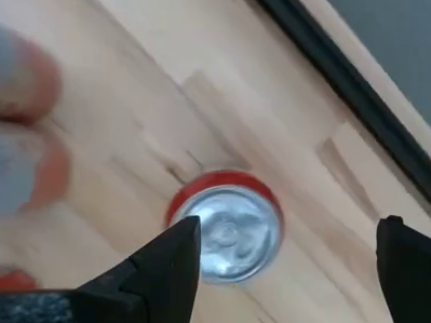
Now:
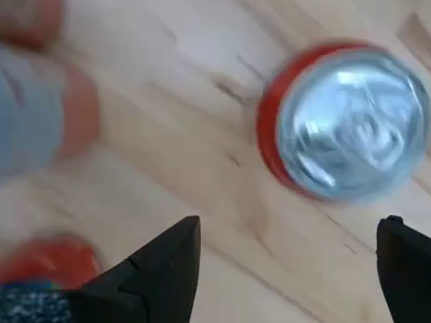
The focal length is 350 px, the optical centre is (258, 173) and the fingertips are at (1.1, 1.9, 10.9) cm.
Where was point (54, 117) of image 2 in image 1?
[30, 181]
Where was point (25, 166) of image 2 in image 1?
out of view
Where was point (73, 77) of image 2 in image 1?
[52, 148]
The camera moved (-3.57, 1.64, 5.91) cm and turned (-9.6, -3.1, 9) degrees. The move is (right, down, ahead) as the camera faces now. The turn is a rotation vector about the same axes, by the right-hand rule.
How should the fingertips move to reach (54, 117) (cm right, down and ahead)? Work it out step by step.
In image 1: (30, 181)
Lens distortion: small
With the camera's turn undone = (30, 181) rotated by (9.6, 3.1, -9) degrees = (55, 156)
Shift in y = 156 - 117 = 39 px
Pixels from centre = 156 - 173 = -17 px
Depth = (focal length * move down - pixels from centre * move ahead) / shift = (350 * 1.64 - (-17) * 5.91) / 39 = (574 - (-100.47)) / 39 = 674.47 / 39 = 17.3 cm
Right of the camera = (x - centre x) * depth / focal length = (54 - 258) * 17.3 / 350 = -10.1 cm
Down from the camera = (y - centre y) * depth / focal length = (117 - 173) * 17.3 / 350 = -2.8 cm
From the fingertips = (right, down, depth) - fingertips = (-10.1, -2.8, 17.3) - (1.1, 1.9, 10.9) = (-11.2, -4.7, 6.4) cm
If I closed now, would that point be between the fingertips? no
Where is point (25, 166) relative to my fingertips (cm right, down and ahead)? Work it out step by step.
In image 1: out of view, so can't triangulate
Depth: about 15.3 cm
Right of the camera = (x - centre x) * depth / focal length = (25 - 258) * 15.3 / 350 = -10.2 cm
Down from the camera = (y - centre y) * depth / focal length = (166 - 173) * 15.3 / 350 = -0.3 cm
From the fingertips = (right, down, depth) - fingertips = (-10.2, -0.3, 15.3) - (1.1, 1.9, 10.9) = (-11.3, -2.2, 4.4) cm
If I closed now, would that point be between the fingertips? no
